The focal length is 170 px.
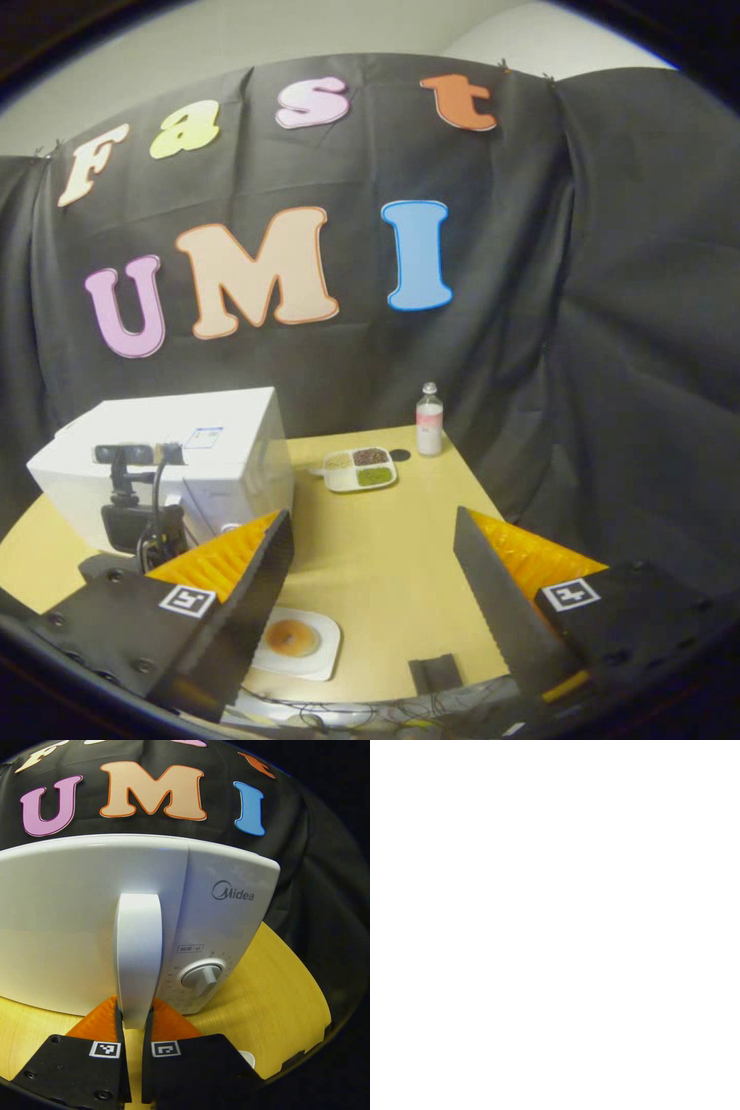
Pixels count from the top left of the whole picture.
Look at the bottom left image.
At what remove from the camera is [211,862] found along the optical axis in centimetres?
8.1

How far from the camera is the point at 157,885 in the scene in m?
0.08

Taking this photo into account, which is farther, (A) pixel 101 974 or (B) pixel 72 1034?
(A) pixel 101 974

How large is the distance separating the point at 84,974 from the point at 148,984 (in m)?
0.06

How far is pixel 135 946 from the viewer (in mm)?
69

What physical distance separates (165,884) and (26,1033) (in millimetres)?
279

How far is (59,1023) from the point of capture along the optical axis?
136 mm

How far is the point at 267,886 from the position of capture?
101 mm

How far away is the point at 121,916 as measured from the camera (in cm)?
6.8

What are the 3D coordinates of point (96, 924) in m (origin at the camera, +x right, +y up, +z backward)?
(-0.049, 0.000, -0.083)

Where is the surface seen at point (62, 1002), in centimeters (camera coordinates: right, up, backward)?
(-13.0, -10.3, -12.7)

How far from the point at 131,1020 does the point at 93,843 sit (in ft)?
0.47

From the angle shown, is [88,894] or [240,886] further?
[240,886]

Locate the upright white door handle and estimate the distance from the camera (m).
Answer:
(138, 945), 0.069 m

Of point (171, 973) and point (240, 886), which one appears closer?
point (240, 886)

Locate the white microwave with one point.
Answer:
(52, 919)

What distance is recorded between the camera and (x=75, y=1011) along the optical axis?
0.471 ft

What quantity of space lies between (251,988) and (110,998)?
0.28 meters

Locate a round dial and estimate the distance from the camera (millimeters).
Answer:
(201, 977), 131 millimeters

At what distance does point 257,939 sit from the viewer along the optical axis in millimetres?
444
